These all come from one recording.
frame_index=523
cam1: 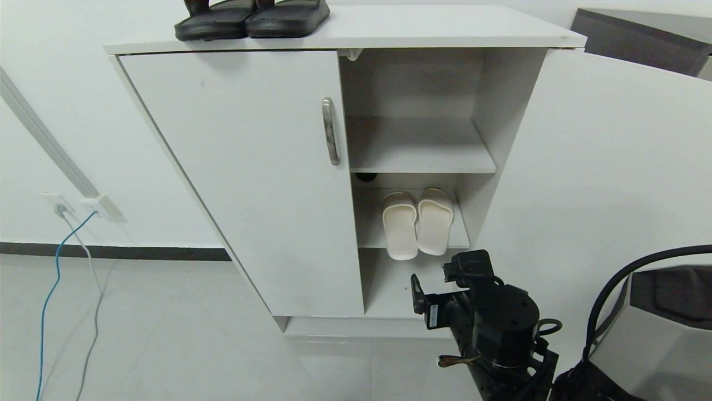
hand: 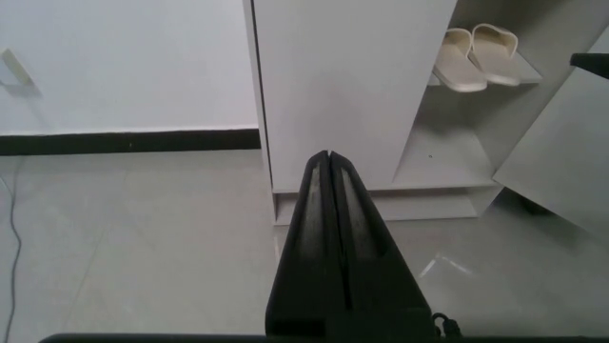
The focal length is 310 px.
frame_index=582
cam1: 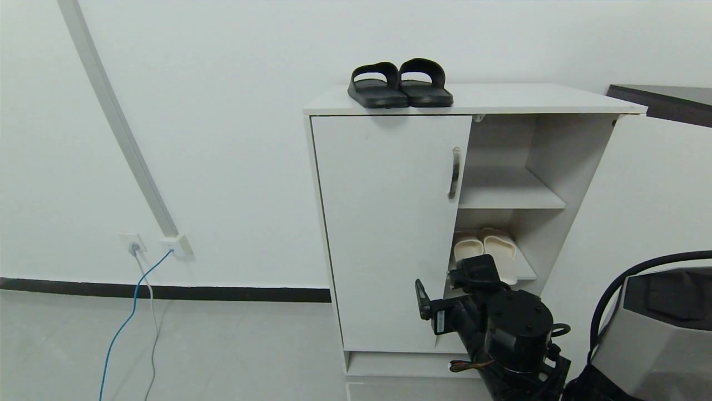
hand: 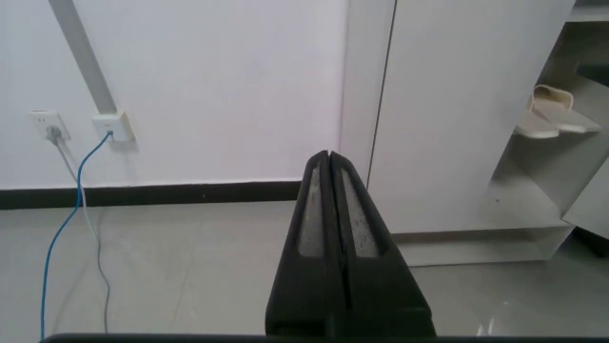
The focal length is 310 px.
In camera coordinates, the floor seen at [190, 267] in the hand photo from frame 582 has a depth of 30.6 inches.
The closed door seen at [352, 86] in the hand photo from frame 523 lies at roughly 17.6 inches from the camera.
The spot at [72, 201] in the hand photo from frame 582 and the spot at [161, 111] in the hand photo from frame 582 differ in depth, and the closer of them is the spot at [161, 111] in the hand photo from frame 582.
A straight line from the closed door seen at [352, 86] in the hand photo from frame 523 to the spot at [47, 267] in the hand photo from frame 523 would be 29.7 inches long.
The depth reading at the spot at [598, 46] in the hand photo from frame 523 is 16.2 inches.
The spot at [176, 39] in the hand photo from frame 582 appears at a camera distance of 26.0 inches.
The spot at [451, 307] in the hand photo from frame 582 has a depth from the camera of 28.0 inches.
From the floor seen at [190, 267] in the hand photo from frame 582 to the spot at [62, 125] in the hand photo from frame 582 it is 18.6 inches.
